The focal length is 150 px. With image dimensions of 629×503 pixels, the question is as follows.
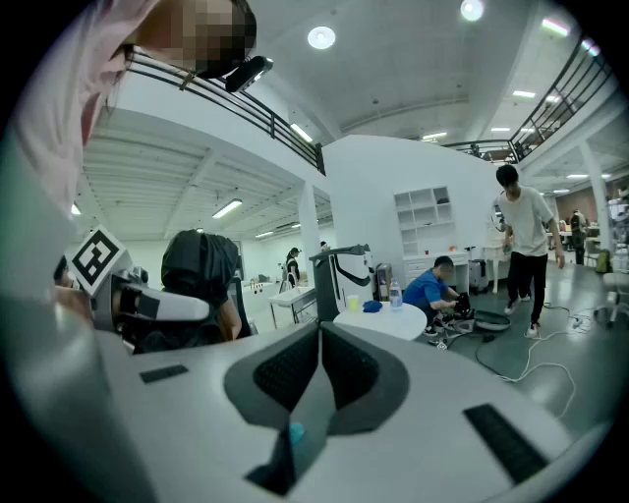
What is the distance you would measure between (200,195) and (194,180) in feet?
3.25

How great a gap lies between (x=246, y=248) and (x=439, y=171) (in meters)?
7.31

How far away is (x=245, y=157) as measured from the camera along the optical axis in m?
1.59

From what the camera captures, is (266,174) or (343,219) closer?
(266,174)

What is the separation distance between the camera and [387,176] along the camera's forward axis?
257.9 cm

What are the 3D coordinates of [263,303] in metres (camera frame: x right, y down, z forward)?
(-1.643, 1.589, 4.202)

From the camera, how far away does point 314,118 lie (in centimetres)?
362.3

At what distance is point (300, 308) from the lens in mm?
1985

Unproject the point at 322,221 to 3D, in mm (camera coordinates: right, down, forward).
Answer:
(178, -1148, 5807)

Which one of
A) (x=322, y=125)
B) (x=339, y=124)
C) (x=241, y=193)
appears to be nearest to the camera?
(x=241, y=193)

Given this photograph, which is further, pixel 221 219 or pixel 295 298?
pixel 221 219

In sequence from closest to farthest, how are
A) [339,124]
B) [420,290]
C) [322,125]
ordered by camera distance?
[420,290], [322,125], [339,124]

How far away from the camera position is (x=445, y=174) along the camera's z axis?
202.0cm

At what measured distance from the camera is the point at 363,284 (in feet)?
5.53

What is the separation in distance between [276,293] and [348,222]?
3195 millimetres

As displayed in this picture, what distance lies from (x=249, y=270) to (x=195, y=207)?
4.07 meters

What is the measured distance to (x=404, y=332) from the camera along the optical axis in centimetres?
54.3

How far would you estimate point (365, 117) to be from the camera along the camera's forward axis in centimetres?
442.5

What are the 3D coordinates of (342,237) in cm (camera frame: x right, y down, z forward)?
(51.8, -28.5, 315.4)

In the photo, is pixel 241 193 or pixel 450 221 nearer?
pixel 450 221

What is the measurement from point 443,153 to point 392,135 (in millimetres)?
4711

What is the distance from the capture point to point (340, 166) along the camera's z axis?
308.5 centimetres

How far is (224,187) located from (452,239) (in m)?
4.30
